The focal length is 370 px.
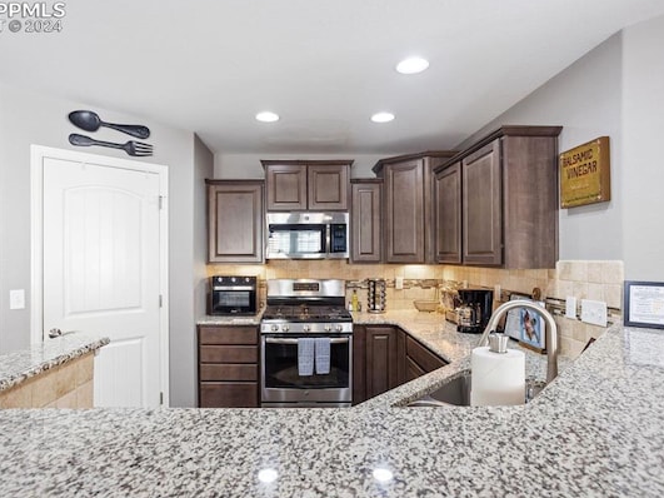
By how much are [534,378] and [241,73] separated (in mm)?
2119

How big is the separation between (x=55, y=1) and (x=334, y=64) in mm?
1237

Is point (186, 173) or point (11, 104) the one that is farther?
point (186, 173)

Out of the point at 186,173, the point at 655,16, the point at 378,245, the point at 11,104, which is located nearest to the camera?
the point at 655,16

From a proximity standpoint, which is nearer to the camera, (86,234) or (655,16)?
(655,16)

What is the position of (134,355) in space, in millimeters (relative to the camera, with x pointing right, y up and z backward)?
(-1470, -795, -2663)

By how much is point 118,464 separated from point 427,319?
3035 mm

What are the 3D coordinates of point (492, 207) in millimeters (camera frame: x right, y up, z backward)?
(936, 244, -2267)

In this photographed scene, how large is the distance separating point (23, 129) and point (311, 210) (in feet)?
6.97

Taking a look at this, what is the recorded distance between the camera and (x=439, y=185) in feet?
10.2

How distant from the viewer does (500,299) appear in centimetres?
273

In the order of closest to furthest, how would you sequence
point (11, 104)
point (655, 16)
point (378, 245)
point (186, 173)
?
1. point (655, 16)
2. point (11, 104)
3. point (186, 173)
4. point (378, 245)

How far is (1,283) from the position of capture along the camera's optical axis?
2.07 metres

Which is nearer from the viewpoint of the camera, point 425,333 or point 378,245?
point 425,333

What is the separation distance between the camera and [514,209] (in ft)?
7.01

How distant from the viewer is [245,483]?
1.48ft

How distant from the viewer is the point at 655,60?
1.68 metres

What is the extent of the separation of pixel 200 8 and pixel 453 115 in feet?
6.19

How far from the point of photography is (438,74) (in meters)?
2.13

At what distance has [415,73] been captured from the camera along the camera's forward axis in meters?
2.10

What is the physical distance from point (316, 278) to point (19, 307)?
2.35 metres

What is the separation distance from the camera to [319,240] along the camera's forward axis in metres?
3.40

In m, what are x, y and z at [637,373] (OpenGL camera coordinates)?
(0.77, -0.32, -0.99)
